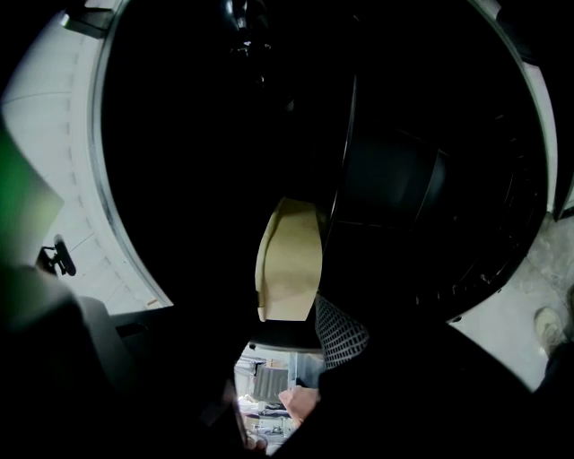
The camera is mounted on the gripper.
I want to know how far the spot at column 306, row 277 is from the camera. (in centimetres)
8 centimetres
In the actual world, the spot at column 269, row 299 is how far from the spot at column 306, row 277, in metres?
0.03 metres
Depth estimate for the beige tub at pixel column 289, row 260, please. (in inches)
3 inches
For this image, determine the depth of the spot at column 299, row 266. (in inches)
3 inches
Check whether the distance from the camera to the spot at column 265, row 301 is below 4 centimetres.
No
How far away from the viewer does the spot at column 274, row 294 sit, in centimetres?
8 centimetres
